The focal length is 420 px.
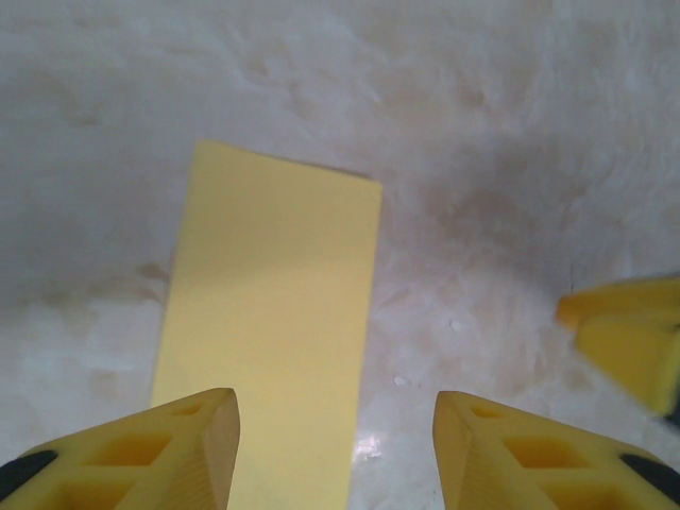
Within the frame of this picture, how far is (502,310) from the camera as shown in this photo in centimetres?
27.4

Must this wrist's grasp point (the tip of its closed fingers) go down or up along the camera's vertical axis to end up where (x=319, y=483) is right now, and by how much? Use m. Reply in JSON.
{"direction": "down", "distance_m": 0.079}

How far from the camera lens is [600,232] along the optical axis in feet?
1.080

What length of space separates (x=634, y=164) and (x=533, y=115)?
0.128 m

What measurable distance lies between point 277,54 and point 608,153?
28.7cm

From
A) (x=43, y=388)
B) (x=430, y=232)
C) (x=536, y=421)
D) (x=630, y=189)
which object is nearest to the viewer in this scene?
(x=536, y=421)

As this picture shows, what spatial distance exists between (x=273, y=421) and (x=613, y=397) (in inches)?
10.70

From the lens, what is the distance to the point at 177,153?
0.193 meters

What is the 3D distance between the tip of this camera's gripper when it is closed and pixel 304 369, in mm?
120

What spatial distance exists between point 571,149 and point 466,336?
179 millimetres

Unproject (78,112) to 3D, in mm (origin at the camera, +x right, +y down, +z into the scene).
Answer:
(-109, -63, 177)

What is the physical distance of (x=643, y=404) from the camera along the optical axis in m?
0.145

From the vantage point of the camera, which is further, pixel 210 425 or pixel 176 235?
pixel 176 235

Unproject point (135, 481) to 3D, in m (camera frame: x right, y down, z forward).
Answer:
(-0.028, 0.032, 0.059)

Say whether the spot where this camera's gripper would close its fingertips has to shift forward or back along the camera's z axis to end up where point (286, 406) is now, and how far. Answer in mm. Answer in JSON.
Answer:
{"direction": "forward", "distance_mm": 111}

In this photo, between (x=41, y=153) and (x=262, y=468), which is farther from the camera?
(x=262, y=468)

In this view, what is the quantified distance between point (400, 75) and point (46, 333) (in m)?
0.229

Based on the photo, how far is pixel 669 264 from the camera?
37.0 cm

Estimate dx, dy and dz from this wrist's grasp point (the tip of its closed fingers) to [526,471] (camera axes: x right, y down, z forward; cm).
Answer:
(2.8, -0.3, -3.3)

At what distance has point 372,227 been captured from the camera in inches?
9.30

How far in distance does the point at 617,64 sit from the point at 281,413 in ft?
1.322

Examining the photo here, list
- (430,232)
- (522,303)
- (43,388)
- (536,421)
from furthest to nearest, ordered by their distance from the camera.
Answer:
(522,303) > (430,232) > (43,388) > (536,421)

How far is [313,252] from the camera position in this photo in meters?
0.219

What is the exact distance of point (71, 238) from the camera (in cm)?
17.2

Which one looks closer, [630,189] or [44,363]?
[44,363]

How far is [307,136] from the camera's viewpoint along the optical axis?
224 millimetres

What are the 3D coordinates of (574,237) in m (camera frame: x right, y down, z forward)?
(0.183, -0.016, 0.314)
